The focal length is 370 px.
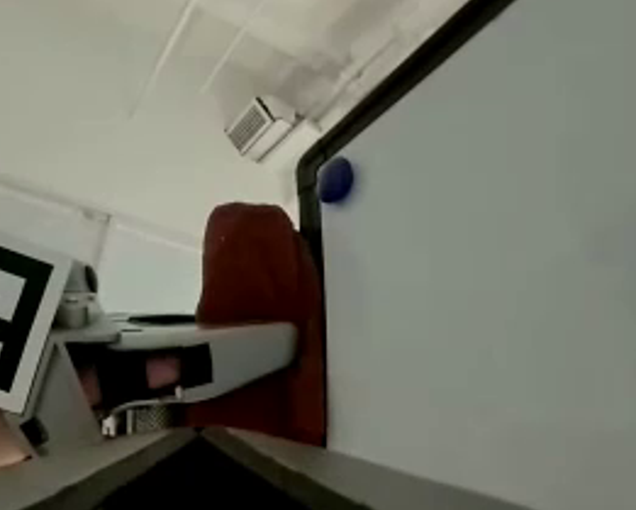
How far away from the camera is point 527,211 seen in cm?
13.8

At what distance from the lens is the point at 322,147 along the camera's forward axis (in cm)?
25.4

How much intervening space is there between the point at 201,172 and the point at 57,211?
0.799 metres

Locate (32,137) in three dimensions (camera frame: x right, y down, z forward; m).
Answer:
(-1.253, -0.551, 1.285)

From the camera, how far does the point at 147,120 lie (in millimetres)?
1752

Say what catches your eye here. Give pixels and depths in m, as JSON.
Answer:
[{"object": "cloth", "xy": [261, 313], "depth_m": 0.202}]

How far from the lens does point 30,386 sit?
10.0cm

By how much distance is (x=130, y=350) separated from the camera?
13.6cm

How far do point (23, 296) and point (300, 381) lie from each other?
141 mm

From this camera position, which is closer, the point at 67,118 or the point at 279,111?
the point at 67,118

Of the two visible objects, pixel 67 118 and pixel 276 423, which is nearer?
pixel 276 423

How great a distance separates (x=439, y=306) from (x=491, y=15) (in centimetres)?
13.7

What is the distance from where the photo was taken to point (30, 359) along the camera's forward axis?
10.2 centimetres

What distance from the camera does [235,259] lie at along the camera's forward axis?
0.208 m

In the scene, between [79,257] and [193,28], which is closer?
[79,257]

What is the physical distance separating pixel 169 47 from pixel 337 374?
1632 millimetres

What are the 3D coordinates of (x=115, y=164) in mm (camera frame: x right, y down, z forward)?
(-943, -443, 1544)

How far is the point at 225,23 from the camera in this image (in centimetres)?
200.6
